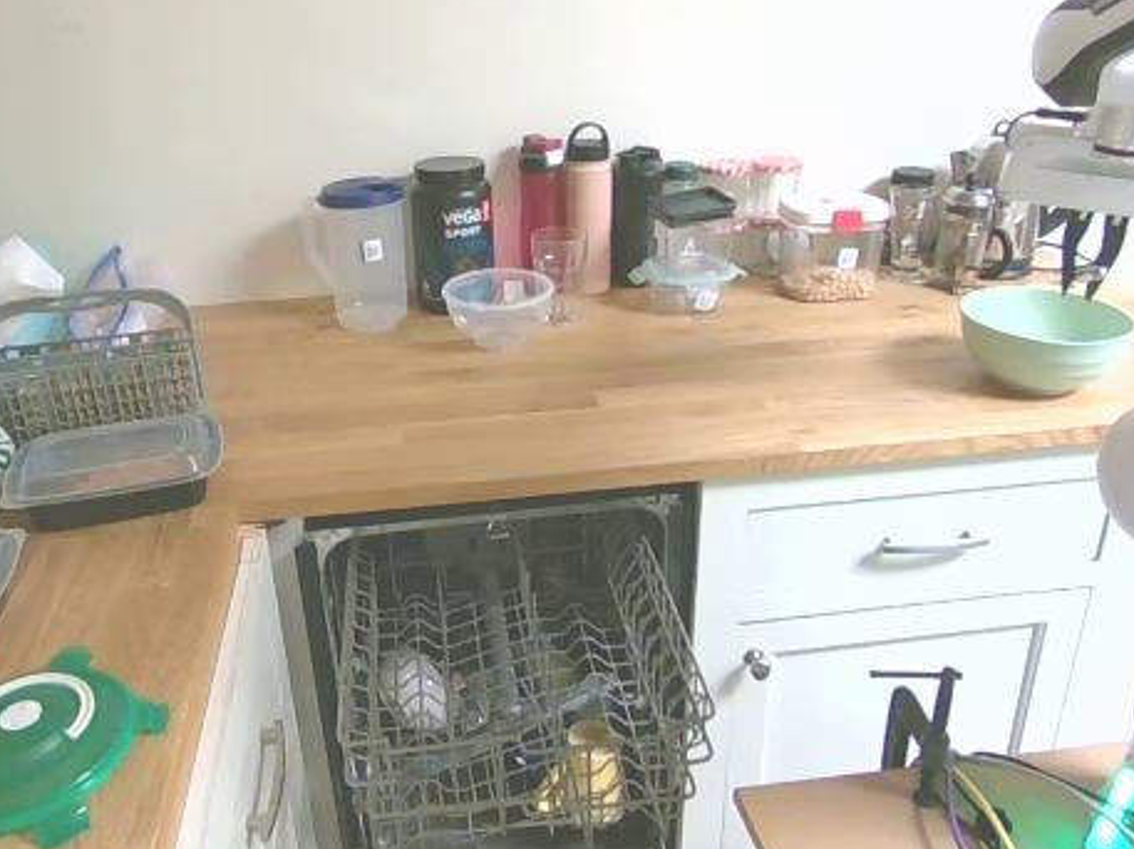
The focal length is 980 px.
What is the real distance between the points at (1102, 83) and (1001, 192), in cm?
20.6
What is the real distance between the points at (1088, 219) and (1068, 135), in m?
0.093
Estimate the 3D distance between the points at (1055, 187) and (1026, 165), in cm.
3.7
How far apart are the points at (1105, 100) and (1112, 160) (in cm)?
15.2
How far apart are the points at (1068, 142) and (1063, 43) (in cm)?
17.9
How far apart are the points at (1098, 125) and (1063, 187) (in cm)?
7.2
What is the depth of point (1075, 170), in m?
0.989
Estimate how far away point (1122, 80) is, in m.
0.828
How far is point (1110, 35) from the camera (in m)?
0.783
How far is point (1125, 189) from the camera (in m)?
0.974
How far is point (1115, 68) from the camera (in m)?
0.814
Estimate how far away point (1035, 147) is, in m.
0.994
